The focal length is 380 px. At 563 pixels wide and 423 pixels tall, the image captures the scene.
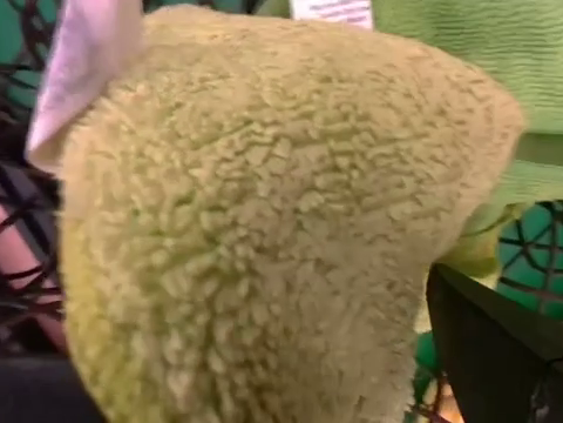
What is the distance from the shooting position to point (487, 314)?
0.225 ft

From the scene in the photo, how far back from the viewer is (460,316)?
3.07 inches

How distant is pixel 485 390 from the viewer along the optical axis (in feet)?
0.225

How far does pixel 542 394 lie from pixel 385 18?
0.359 ft

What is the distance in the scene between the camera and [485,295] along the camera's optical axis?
77mm

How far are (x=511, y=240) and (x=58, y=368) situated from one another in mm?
204

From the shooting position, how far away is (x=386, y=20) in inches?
4.62

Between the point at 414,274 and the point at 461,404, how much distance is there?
3.0 cm

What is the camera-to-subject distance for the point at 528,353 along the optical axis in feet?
0.183

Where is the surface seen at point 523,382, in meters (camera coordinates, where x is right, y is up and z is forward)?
(0.039, -0.027, 0.057)

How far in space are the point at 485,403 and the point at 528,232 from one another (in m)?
0.147

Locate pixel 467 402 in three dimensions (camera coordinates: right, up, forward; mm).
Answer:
(39, -40, 76)

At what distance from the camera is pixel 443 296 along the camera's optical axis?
0.086m

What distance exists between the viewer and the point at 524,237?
0.185 meters

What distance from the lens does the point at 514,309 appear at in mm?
70

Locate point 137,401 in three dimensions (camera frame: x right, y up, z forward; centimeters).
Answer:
(-1.4, -1.9, 3.9)
